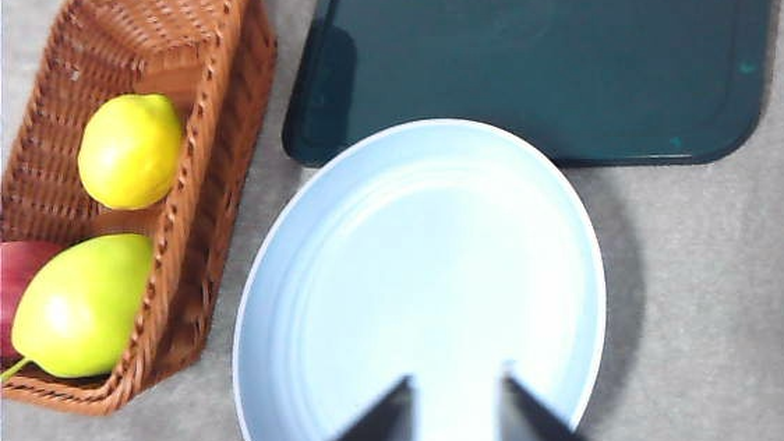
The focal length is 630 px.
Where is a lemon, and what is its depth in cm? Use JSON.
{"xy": [130, 150], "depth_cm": 37.2}
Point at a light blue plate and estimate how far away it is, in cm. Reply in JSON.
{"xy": [419, 299], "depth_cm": 31.7}
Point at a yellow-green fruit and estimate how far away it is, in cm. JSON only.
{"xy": [81, 304], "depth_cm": 32.4}
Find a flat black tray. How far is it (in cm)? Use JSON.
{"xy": [560, 32], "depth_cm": 31.9}
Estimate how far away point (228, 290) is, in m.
0.38
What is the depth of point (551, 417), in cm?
10.9
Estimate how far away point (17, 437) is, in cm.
44.0
